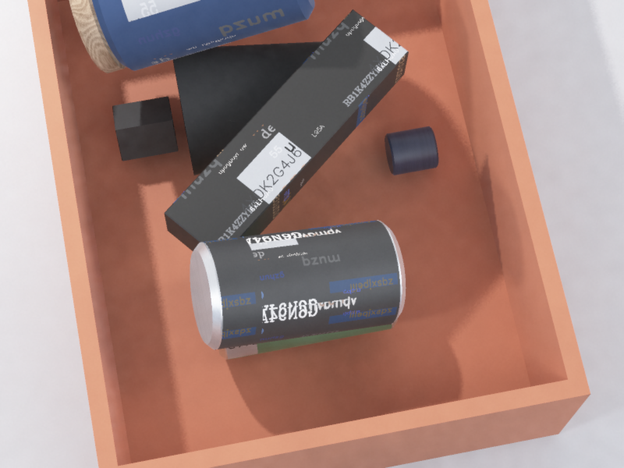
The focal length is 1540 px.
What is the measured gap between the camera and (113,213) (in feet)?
3.59

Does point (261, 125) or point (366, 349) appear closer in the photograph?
point (261, 125)

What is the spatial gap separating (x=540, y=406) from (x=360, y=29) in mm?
275

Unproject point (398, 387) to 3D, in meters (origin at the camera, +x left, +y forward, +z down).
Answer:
(-0.059, 1.054, 0.105)

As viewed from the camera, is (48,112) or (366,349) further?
(366,349)

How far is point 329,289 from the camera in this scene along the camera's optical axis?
92.3 centimetres

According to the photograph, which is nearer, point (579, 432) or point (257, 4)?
point (257, 4)

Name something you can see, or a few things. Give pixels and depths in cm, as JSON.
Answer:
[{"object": "cylinder", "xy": [411, 150], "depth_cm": 108.0}, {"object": "box", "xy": [289, 136], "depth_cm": 99.2}]

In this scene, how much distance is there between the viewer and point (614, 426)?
3.445 ft

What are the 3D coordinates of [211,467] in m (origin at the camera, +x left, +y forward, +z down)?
(0.060, 0.919, 0.140)

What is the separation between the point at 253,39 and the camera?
1139 mm

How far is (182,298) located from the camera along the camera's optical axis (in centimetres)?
107.3

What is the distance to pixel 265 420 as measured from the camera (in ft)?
3.43

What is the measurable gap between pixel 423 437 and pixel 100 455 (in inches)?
7.92

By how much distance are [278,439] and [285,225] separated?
8.36 inches

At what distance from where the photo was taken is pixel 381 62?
1.01 meters

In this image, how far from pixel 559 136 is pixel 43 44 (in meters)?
0.38

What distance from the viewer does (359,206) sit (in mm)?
1097
